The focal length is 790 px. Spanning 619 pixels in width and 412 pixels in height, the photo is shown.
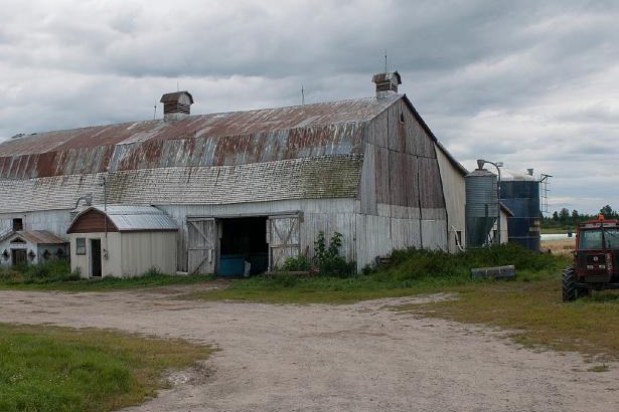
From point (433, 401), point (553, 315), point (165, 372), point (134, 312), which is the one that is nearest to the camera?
point (433, 401)

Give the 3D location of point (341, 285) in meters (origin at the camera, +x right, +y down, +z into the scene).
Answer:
(1.16, 2.89, 28.74)

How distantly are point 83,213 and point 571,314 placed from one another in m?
22.7

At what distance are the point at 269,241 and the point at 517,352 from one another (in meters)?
19.7

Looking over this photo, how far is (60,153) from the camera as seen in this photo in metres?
43.4

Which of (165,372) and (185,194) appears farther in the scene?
(185,194)

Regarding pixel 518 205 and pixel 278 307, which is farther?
pixel 518 205

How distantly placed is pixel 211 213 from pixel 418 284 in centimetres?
1141

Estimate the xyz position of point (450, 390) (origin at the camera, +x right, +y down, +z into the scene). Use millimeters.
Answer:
(2004, 2630, 11410)

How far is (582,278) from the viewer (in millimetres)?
22450

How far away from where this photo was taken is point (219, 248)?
35971 millimetres

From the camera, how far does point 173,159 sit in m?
38.7

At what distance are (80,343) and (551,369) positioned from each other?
867 centimetres

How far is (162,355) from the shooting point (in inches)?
585

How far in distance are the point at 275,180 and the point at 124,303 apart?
1021 centimetres

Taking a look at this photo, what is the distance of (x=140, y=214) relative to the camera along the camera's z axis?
3585 centimetres

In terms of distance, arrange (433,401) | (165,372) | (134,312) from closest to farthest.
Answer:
(433,401)
(165,372)
(134,312)

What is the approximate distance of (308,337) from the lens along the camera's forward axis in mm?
17393

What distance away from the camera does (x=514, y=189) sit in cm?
4763

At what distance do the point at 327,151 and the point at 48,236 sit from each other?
52.3 feet

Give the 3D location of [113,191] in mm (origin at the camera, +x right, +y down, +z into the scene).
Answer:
(-9920, -737, 39765)

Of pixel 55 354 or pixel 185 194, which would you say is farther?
pixel 185 194

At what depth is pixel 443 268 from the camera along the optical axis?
30.3 metres
